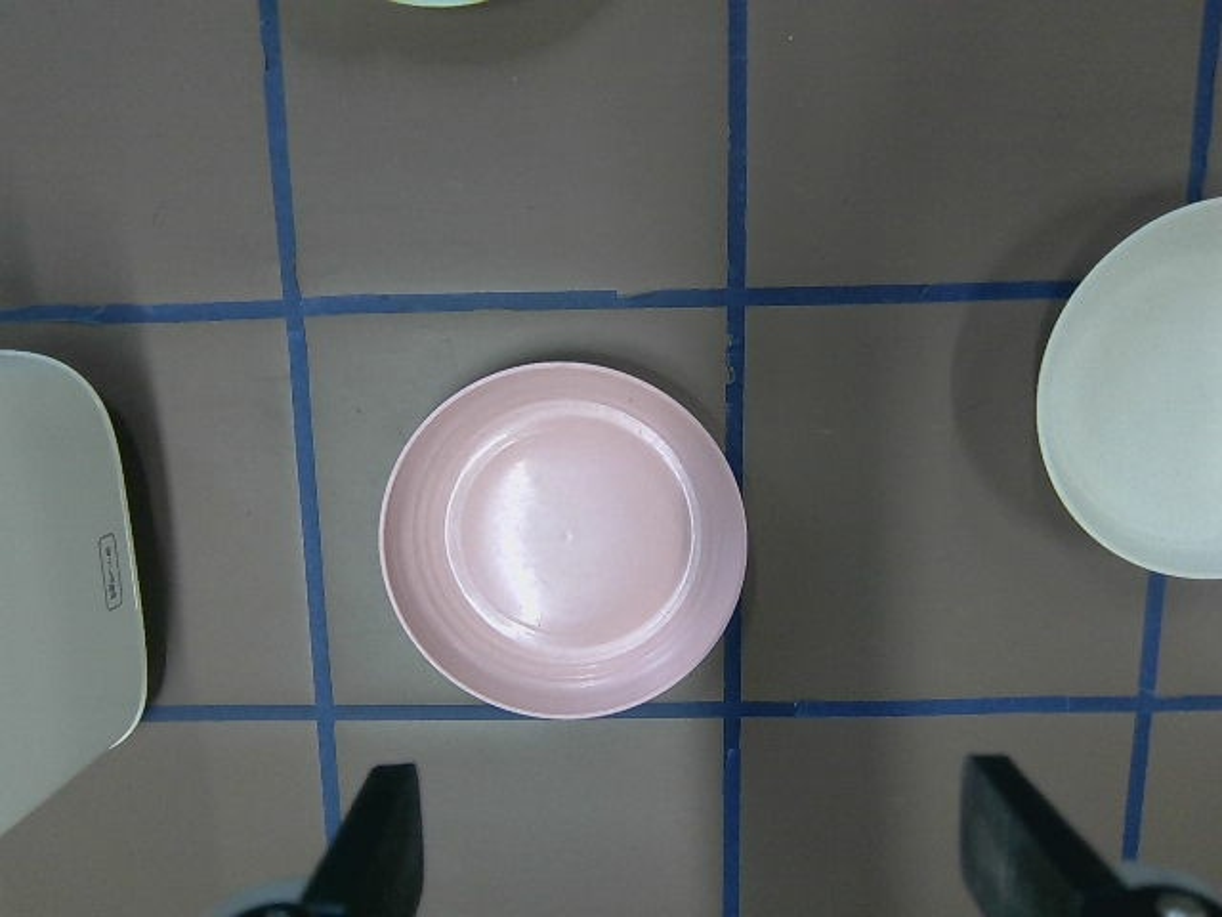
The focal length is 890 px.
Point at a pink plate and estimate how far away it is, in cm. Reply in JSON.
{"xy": [562, 533], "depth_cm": 50.9}
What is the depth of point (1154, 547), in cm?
48.5
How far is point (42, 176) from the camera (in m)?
0.478
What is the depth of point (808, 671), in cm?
52.3
